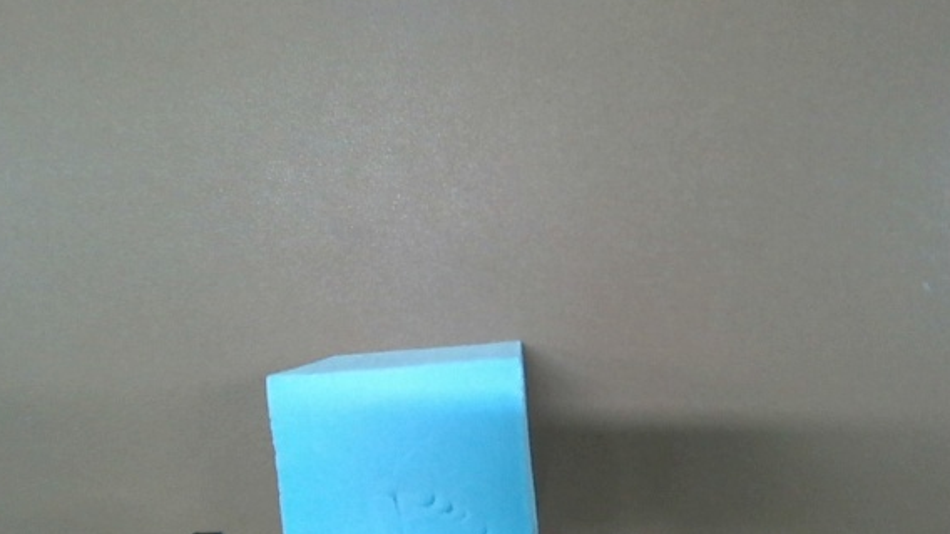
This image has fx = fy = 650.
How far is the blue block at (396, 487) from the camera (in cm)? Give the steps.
Actual size ~ 5.8 cm
Opposite edges: (281, 498), (531, 475)
Size in pixels = sqrt((531 - 281)**2 + (498 - 475)**2) = 251 px
Distance from the camera = focal length * actual size / size in pixels = 650 * 5.8 / 251 = 15.0 cm
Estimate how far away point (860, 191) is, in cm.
20.1
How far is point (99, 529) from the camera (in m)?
0.221
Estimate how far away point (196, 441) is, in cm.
21.8
